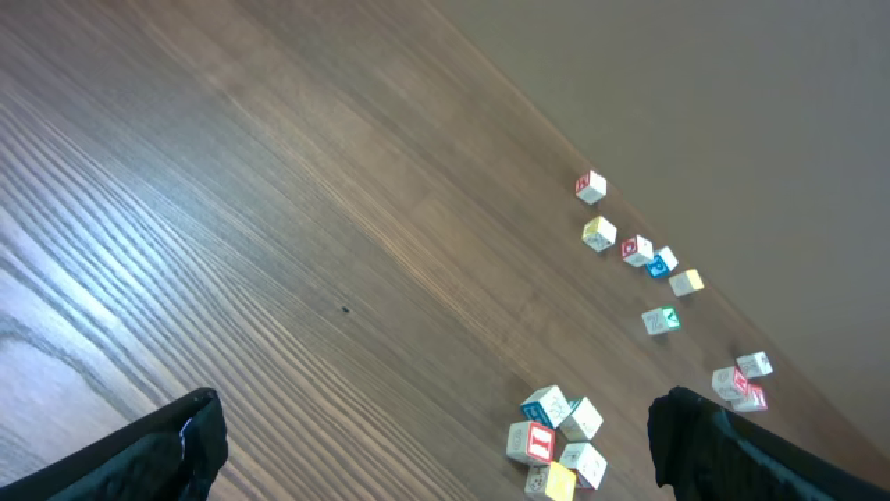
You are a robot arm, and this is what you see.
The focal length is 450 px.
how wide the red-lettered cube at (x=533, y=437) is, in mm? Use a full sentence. The real-world width of the red-lettered cube at (x=533, y=437) is close to 42 millimetres.
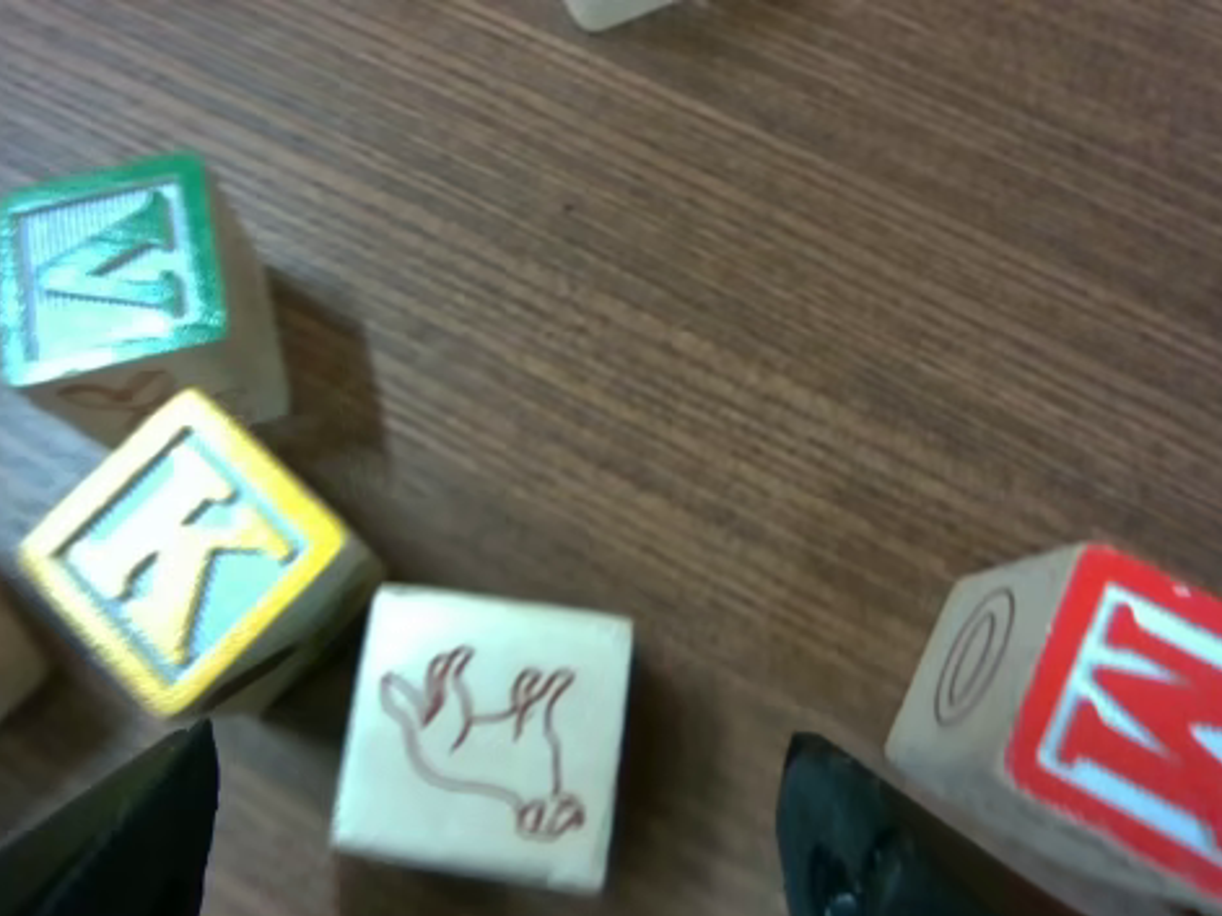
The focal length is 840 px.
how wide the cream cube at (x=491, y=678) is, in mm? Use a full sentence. The real-world width of the cream cube at (x=491, y=678) is close to 29 millimetres.
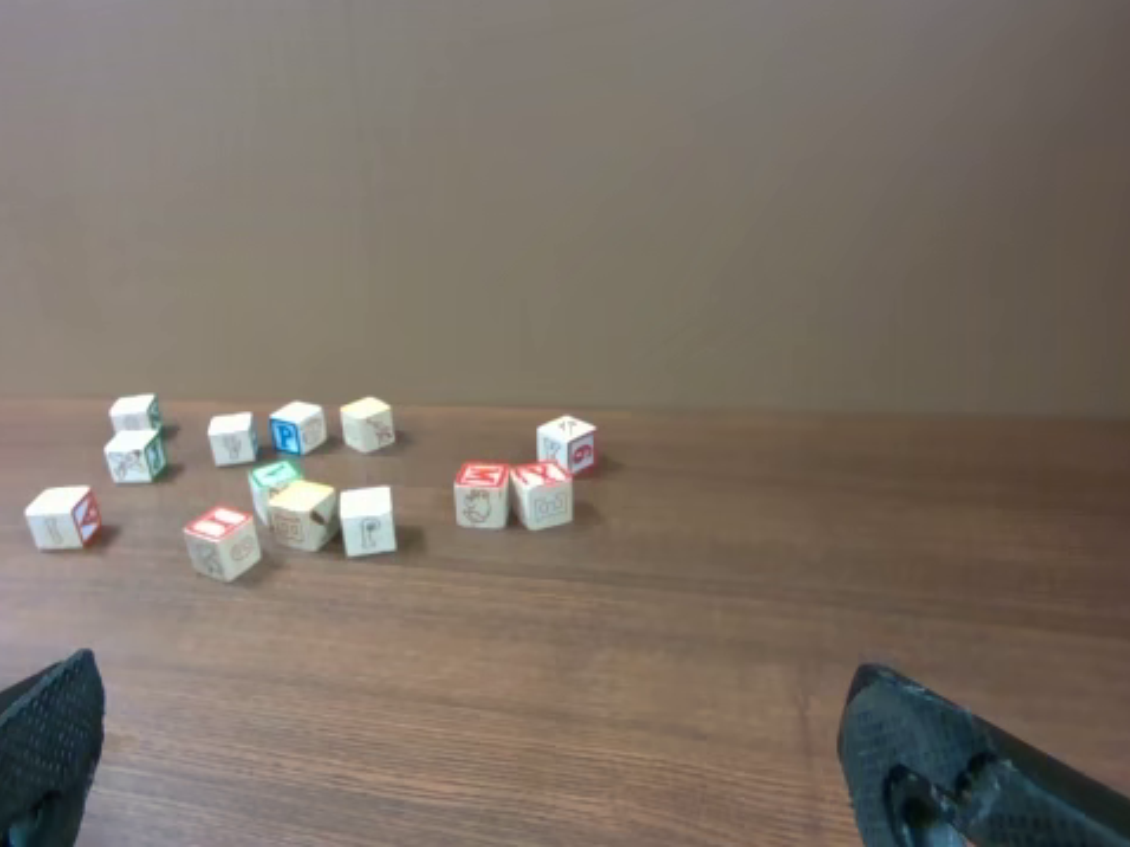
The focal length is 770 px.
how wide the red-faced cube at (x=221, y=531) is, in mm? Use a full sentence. The real-world width of the red-faced cube at (x=221, y=531) is close to 38 millimetres.
